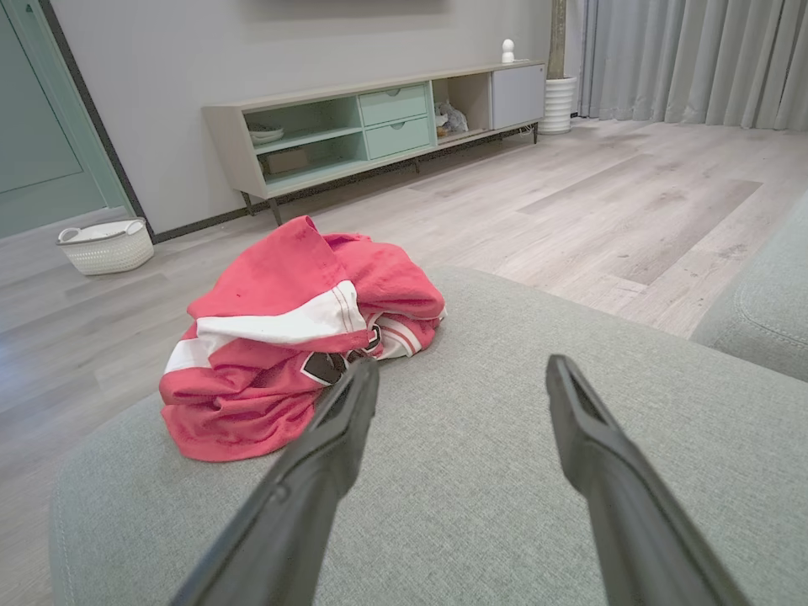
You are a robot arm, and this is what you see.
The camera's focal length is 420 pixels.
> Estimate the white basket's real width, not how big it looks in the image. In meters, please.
It measures about 0.21 m.
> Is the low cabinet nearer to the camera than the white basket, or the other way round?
The white basket, by the look of it.
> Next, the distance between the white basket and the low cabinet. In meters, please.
They're about 1.24 m apart.
